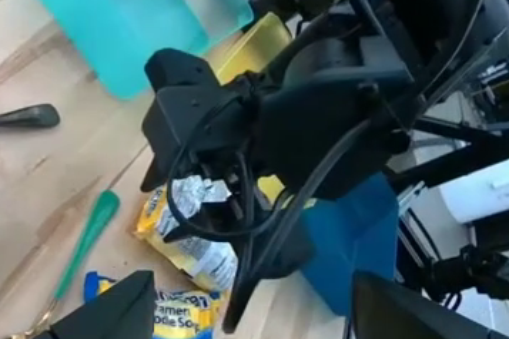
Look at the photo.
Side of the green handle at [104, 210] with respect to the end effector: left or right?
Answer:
Left.
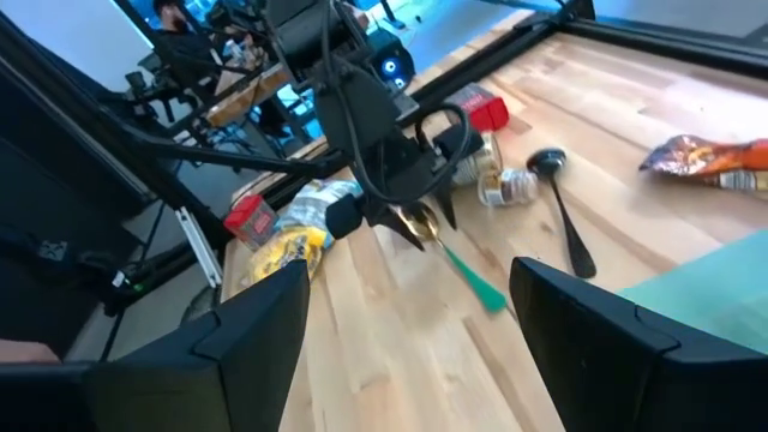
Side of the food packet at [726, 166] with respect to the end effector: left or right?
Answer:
Right.
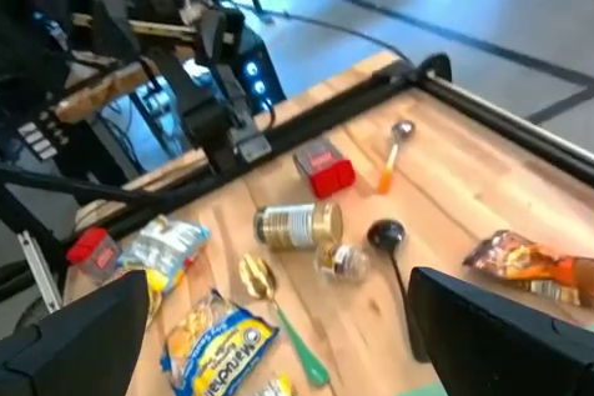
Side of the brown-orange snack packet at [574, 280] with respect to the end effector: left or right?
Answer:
Right.
